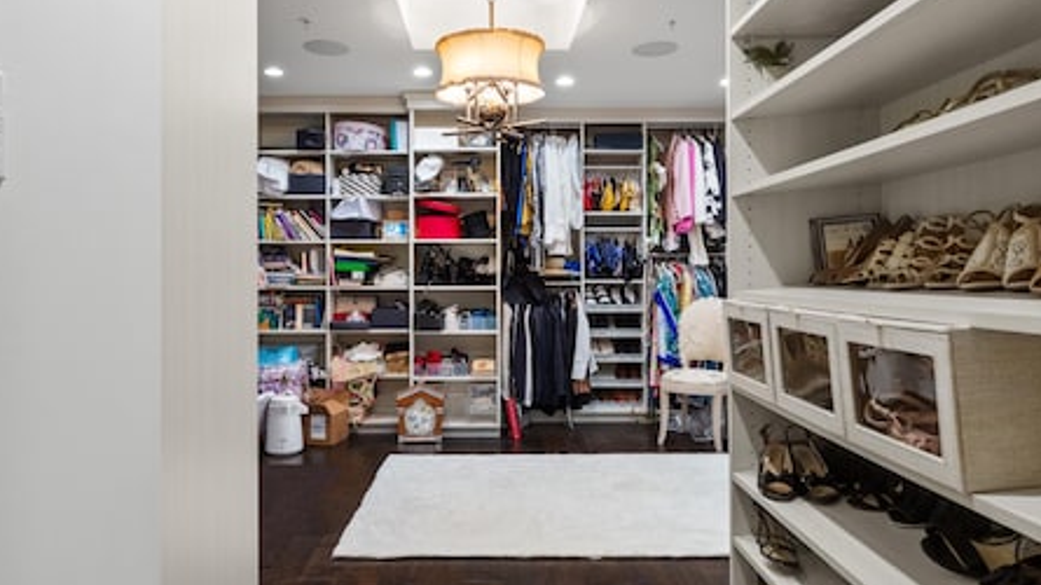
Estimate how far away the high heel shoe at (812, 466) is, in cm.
142.7
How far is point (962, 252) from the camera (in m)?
1.166
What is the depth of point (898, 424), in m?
0.955
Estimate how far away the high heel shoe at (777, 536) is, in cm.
147.5
